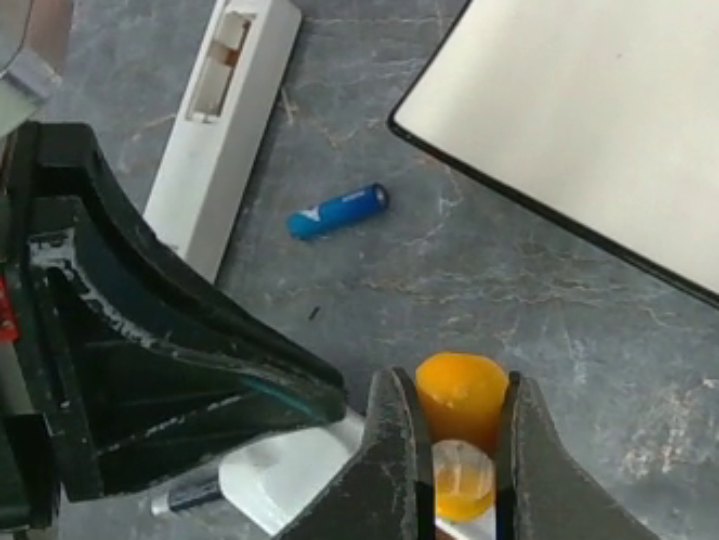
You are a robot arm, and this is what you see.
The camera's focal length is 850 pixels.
**Work out how far the spot at pixel (x=44, y=113) is from the camera's viewpoint.**
About 486 millimeters.

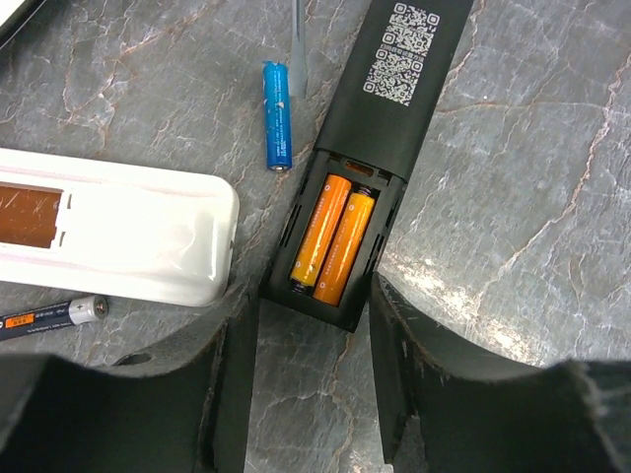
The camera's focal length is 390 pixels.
**Work out how far the spot at pixel (x=524, y=127) is from the camera's viewpoint.**
About 163 millimeters.

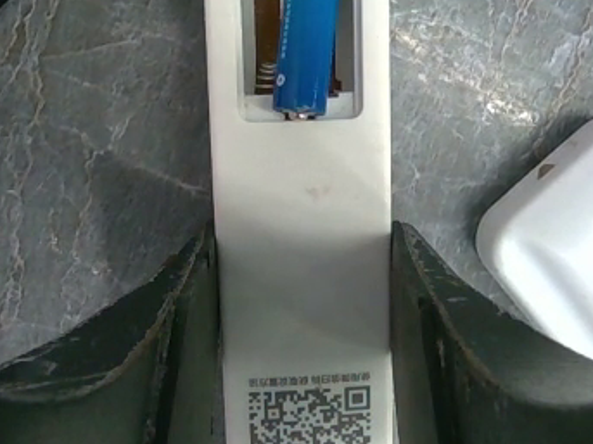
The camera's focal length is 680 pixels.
**Work out how far the spot at pixel (x=275, y=132) is from the camera's viewpoint.**
About 128 millimeters.

